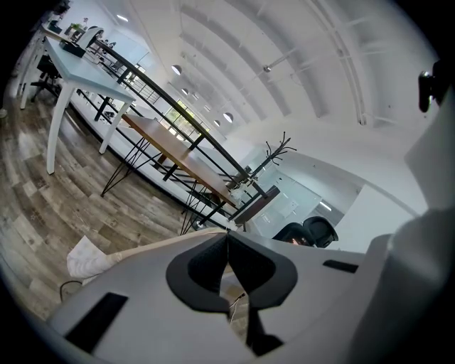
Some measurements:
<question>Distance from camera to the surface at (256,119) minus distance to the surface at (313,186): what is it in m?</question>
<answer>Estimated 1.43 metres.</answer>
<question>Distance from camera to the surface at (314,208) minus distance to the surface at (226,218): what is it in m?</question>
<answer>Estimated 0.73 metres.</answer>
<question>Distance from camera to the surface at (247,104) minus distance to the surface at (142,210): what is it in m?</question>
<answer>Estimated 3.26 metres.</answer>
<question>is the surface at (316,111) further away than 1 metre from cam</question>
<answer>Yes.</answer>
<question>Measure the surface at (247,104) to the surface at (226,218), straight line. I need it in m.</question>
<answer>Roughly 4.70 metres.</answer>
